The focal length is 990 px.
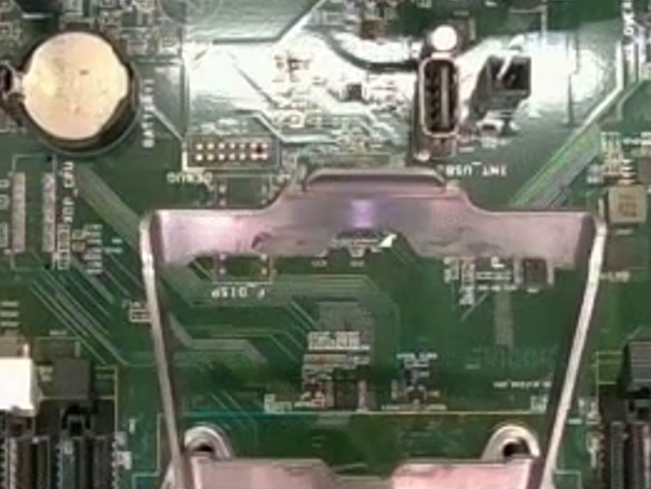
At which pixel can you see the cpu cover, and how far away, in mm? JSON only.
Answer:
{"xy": [375, 220], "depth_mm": 175}

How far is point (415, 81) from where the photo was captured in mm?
187

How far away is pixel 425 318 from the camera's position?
179 mm

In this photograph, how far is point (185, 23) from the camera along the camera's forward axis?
18.8cm

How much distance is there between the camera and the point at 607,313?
0.179 meters

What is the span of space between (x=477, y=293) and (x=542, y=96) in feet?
0.126

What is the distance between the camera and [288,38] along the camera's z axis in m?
0.188

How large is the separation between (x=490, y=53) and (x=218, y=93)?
0.166 ft

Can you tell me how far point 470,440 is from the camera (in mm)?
176

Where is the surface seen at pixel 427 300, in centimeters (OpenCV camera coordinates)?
(1.8, 1.0, 18.0)

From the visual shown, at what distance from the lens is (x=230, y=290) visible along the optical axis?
0.591 ft

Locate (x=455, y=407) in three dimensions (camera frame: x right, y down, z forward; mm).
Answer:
(23, 29, 177)

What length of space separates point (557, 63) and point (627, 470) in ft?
0.246

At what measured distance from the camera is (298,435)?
0.577 ft

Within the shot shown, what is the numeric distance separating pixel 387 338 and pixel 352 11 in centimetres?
6.1
